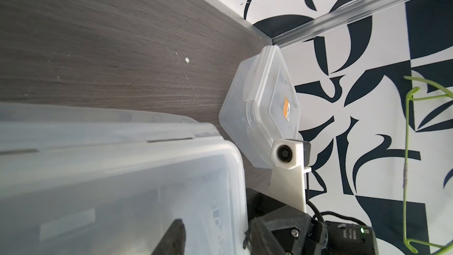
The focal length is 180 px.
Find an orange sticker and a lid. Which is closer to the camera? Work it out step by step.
Orange sticker: at (287, 103), depth ~ 33.1 cm
Lid: at (270, 95), depth ~ 27.7 cm
Comparison: 27.7 < 33.1
Answer: lid
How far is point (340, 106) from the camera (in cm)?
51.3
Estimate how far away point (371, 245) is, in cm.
18.3
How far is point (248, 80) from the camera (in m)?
0.284
